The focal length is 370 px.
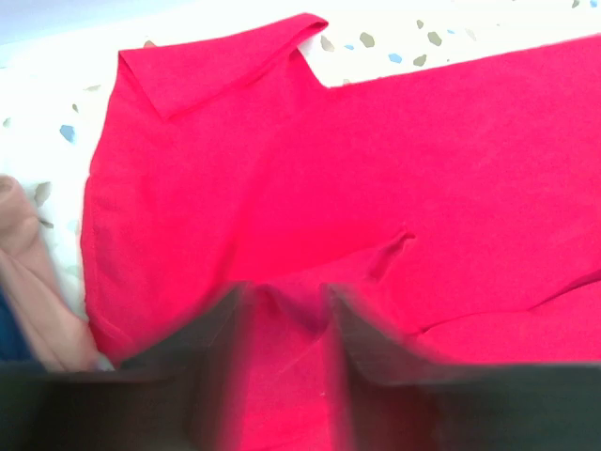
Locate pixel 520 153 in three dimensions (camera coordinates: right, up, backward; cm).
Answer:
(20.9, 7.3, -35.5)

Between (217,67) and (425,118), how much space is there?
198 millimetres

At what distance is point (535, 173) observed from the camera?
1.160 feet

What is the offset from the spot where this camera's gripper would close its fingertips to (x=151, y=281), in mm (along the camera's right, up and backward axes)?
(-114, -17, -139)

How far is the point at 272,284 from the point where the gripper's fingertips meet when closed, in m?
0.157

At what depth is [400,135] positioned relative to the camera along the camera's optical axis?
0.341 metres

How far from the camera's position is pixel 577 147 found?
0.365 meters

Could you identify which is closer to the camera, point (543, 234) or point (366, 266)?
point (366, 266)

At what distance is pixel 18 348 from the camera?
0.739ft

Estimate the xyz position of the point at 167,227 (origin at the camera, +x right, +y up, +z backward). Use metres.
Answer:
(-0.113, 0.001, -0.296)

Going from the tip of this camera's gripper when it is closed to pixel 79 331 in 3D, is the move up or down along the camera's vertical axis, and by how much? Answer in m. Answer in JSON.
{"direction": "down", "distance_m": 0.048}

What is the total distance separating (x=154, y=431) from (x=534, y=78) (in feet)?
1.449

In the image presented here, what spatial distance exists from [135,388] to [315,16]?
334 mm

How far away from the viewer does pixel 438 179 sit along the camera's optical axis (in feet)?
1.111

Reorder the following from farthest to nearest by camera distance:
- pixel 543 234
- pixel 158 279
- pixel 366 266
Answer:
1. pixel 543 234
2. pixel 366 266
3. pixel 158 279

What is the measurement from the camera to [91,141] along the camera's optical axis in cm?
30.5

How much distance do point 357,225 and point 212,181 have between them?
0.424 feet

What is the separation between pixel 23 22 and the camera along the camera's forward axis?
0.312 m

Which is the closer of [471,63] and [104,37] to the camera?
[104,37]

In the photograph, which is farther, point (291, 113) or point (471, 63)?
point (471, 63)

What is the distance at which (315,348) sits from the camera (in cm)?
30.1

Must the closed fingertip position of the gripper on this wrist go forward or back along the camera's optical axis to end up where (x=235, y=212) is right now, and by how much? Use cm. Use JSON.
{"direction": "forward", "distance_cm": 15.9}

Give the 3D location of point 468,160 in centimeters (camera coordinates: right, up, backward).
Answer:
(15.4, 6.5, -34.6)

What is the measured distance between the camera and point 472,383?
0.053 metres

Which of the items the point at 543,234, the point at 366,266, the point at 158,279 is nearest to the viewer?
the point at 158,279

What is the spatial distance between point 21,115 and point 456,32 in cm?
41.1

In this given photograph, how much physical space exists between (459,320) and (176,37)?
359 mm
